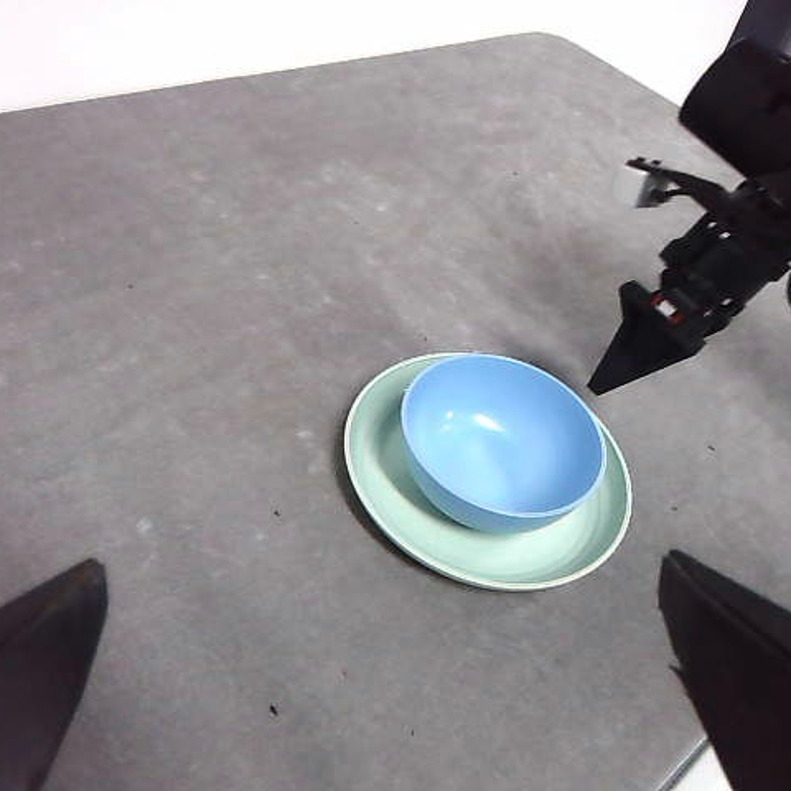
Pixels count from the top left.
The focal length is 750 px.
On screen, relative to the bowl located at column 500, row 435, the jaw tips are lower.
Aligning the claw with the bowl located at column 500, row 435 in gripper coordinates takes 3.2 inches to the right and 5.7 inches down.
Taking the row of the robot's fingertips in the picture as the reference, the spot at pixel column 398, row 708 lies below it.
